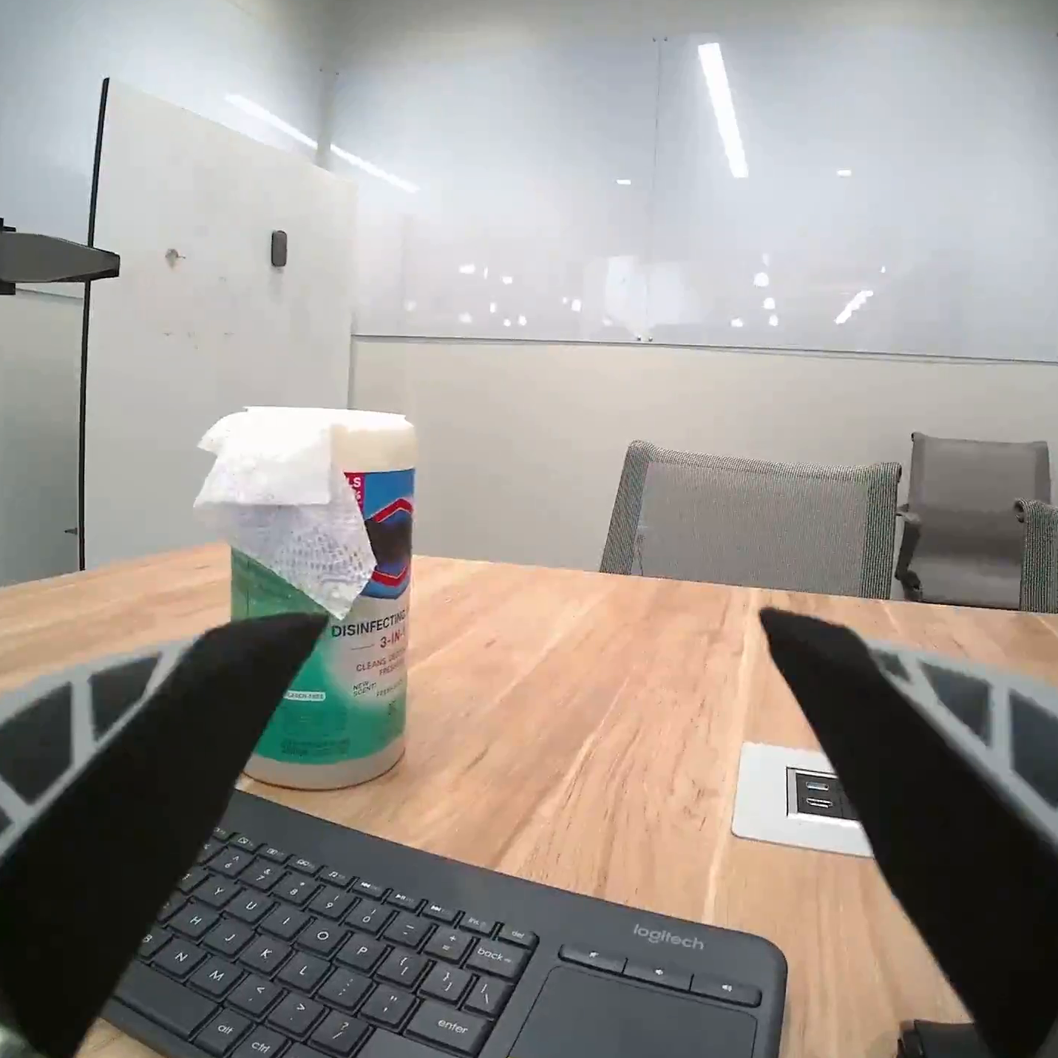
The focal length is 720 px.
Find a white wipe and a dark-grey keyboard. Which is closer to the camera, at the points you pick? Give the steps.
White wipe: pixel (275, 493), depth ≈ 36.3 cm
Dark-grey keyboard: pixel (353, 982), depth ≈ 23.3 cm
Compare the depths: 23.3 < 36.3
Answer: dark-grey keyboard
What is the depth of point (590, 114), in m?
2.81
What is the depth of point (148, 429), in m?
2.05
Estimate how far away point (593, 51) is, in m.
2.81
